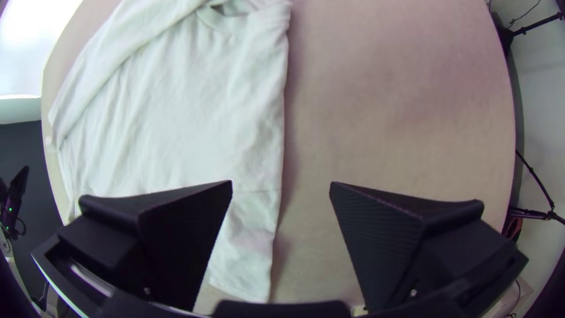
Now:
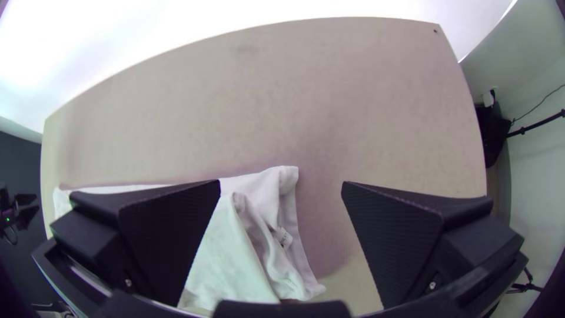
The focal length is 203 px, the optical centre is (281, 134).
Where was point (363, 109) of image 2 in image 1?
out of view
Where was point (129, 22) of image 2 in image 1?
out of view
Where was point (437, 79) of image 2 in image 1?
out of view
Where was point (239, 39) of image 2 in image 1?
out of view
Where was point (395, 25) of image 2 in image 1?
out of view
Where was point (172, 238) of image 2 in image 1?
on the gripper
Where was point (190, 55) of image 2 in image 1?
out of view
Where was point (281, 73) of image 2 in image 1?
out of view
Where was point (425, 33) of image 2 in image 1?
out of view
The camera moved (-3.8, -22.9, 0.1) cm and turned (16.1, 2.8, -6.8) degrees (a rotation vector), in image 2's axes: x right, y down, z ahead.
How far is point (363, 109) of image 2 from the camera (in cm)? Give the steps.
In image 1: out of view, so can't triangulate
Depth by eye ~ 20.8 cm
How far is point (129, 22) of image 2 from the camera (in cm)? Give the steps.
In image 1: out of view, so can't triangulate
Depth by eye ~ 25.3 cm
